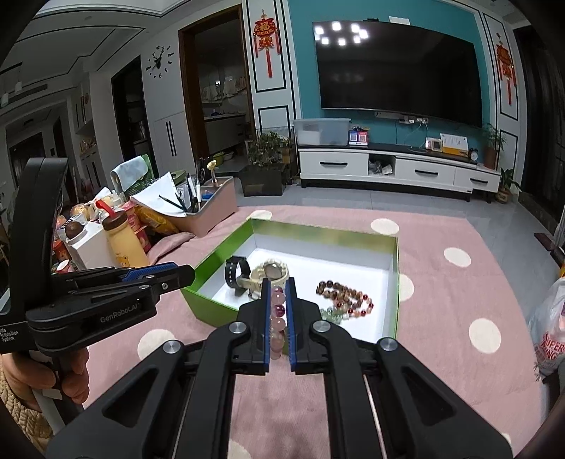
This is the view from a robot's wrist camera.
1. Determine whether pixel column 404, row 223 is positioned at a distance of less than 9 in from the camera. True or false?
False
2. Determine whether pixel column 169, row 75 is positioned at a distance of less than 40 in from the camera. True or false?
False
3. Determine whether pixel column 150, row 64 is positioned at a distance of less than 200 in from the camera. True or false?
True
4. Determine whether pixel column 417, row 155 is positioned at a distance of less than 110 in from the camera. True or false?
True
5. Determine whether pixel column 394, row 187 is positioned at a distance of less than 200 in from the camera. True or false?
True
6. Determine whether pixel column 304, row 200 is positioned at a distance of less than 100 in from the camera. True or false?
True
